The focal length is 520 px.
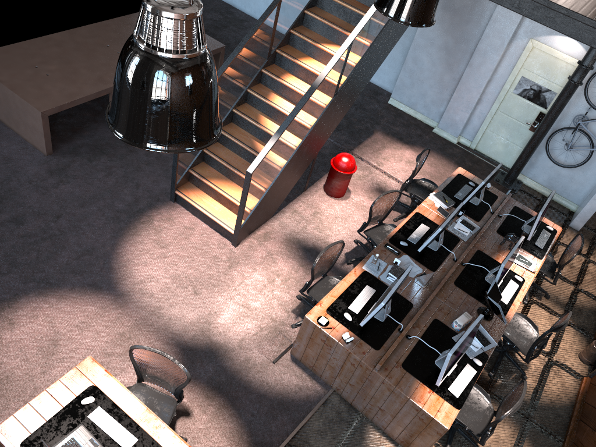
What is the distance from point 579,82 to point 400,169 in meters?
3.02

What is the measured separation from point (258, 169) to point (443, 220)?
8.84ft

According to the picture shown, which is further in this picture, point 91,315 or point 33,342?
point 91,315

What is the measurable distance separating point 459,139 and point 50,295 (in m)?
7.73

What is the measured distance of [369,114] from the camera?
1005 centimetres

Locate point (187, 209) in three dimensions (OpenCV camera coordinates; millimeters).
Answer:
(-1514, -196, 7087)

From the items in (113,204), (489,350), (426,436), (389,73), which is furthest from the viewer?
(389,73)

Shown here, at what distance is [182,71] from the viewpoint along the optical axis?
175 cm

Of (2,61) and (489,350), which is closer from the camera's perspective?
(489,350)

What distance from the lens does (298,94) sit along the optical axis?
7.01 m

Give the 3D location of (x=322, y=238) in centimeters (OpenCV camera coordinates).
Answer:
(34, 22, 730)

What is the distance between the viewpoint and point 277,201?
7.19 metres

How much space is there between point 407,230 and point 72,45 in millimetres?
5858

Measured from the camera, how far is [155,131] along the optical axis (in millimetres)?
1838

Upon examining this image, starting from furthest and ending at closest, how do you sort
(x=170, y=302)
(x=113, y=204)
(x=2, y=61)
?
(x=2, y=61), (x=113, y=204), (x=170, y=302)

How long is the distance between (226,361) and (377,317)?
67.0 inches

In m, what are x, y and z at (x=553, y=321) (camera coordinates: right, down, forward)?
(3.57, 1.37, 7.20)

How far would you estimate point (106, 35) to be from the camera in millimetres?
8466

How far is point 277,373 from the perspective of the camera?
222 inches

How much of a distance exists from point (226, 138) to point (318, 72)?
5.06ft

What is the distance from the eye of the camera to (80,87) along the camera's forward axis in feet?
23.9

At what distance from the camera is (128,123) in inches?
72.5
